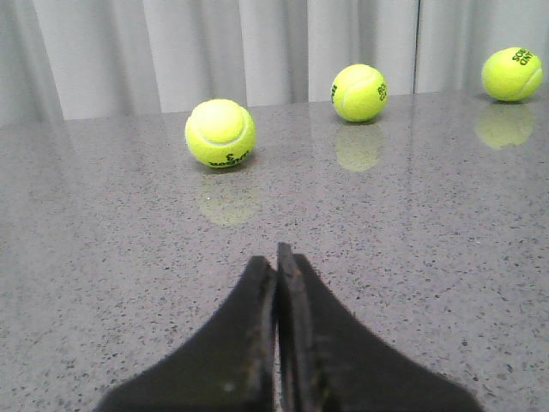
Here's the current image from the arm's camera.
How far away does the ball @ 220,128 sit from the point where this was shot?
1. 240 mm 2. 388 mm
2. 388 mm
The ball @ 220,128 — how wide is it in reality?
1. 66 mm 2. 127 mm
1. 66 mm
